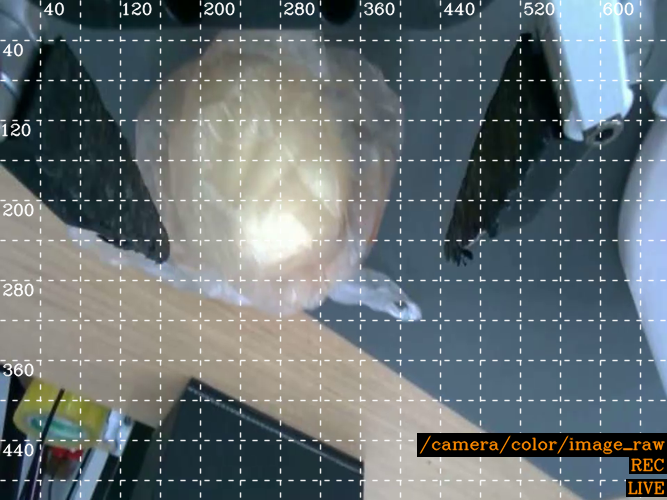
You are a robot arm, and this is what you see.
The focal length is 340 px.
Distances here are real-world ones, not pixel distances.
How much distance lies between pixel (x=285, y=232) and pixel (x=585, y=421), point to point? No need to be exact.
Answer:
My estimate is 12 in.
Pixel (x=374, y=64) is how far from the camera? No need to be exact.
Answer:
6 in from the camera.
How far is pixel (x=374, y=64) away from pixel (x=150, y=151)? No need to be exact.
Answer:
They're about 4 in apart.
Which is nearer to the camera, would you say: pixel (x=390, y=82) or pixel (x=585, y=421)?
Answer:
Pretty sure it's pixel (x=390, y=82).
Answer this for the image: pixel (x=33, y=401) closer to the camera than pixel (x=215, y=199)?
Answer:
No.
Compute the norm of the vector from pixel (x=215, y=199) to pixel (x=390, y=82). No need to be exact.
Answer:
Around 3 in, point to point.
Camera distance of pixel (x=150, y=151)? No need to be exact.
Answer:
About 5 in.
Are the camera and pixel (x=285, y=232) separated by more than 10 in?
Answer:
No.
